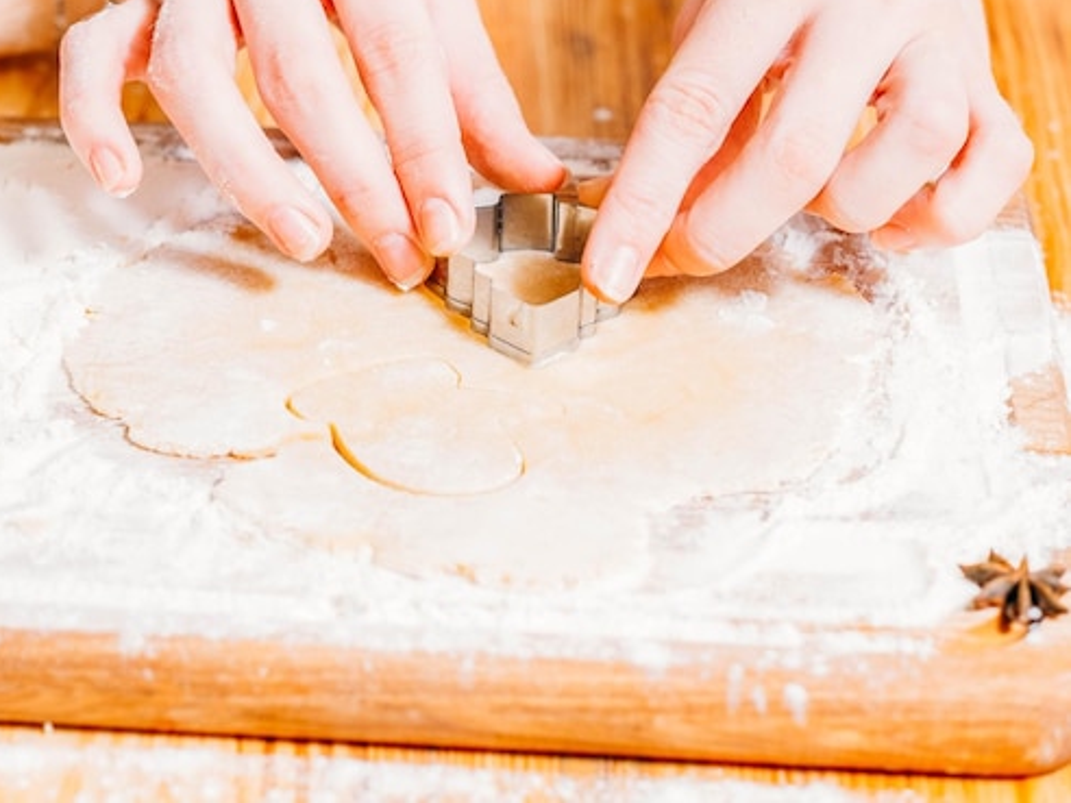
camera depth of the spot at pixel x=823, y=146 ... 70.8 cm
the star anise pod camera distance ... 64.5 cm
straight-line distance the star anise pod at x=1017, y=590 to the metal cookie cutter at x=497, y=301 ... 16.5 cm
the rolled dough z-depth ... 70.2 cm
